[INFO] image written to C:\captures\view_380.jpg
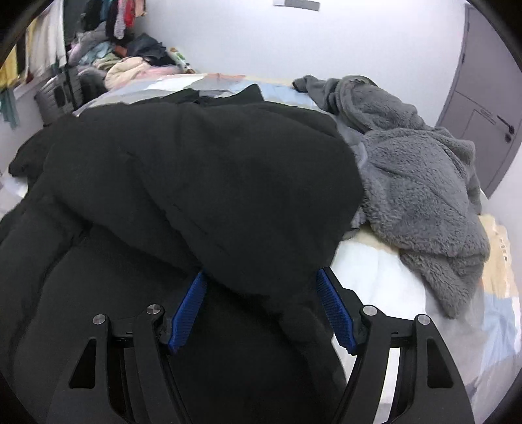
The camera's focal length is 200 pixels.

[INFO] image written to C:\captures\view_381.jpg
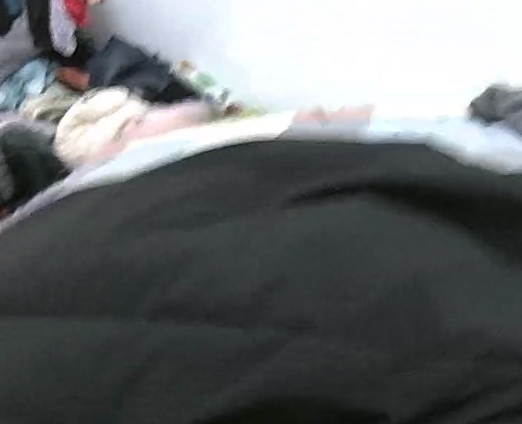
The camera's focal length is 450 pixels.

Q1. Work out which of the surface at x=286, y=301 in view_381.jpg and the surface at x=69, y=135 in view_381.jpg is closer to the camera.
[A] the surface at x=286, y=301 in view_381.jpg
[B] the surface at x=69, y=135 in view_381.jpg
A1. A

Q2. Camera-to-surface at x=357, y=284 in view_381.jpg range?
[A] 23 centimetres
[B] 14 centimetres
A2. B

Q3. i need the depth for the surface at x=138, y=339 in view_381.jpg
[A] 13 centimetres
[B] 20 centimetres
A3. A

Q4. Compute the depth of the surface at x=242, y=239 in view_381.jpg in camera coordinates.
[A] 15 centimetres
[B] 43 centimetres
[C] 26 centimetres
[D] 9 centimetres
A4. A

